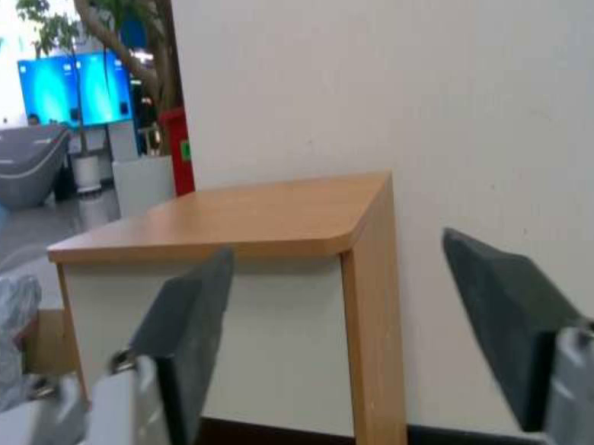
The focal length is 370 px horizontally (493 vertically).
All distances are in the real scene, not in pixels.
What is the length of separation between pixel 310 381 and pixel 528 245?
0.447 m

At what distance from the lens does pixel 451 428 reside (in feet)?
2.395

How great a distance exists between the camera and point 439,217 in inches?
25.82

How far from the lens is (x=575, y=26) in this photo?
0.538 meters

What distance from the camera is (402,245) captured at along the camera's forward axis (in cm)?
68.7

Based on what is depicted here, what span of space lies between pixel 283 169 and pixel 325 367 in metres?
0.398

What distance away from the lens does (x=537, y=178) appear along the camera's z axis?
59.3 cm

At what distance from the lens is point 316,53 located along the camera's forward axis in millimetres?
674

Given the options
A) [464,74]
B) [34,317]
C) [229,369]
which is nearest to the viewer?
[229,369]

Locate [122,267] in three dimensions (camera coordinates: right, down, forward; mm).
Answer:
(-211, 41, 456)

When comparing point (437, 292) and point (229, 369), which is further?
point (437, 292)

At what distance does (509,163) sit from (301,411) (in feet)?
1.509

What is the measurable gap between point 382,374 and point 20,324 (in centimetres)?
95.3

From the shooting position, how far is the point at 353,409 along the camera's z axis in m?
0.383

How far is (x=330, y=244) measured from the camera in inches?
13.55

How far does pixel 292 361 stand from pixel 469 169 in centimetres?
41.5

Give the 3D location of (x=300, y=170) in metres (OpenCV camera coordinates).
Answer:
(0.008, -0.075, 0.724)

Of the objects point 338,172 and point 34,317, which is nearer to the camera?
point 338,172

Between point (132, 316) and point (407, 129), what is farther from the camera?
point (407, 129)

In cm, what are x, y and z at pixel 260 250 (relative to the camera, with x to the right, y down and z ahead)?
(-3.5, 2.1, 37.0)

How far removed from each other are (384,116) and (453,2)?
0.561 ft

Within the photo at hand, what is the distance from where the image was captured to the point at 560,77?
55.6 cm

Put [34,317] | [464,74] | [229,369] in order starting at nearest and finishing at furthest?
1. [229,369]
2. [464,74]
3. [34,317]
